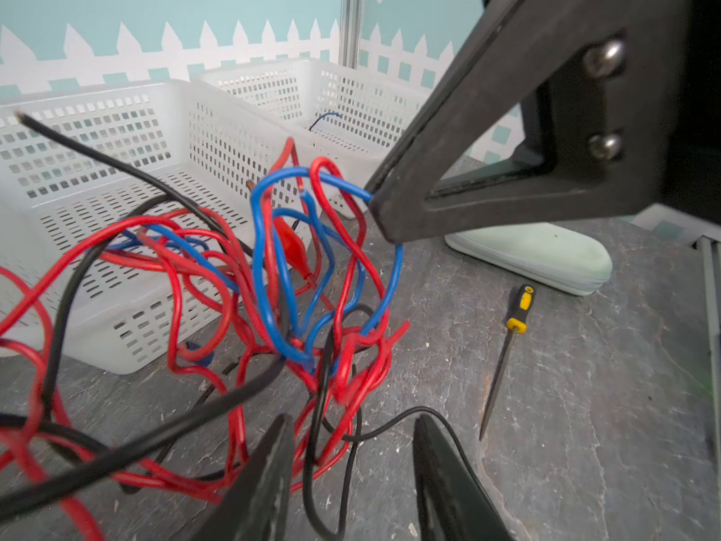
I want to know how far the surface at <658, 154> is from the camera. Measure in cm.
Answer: About 8.1 centimeters.
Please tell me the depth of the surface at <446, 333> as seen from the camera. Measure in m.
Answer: About 0.299 meters.
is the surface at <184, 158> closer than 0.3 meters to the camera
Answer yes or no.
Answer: No.
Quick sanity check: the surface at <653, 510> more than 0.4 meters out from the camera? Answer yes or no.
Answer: No.
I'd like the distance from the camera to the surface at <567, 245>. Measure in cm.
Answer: About 34.8 centimeters.
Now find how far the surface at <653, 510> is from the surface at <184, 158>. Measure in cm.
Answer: About 60.5 centimeters.
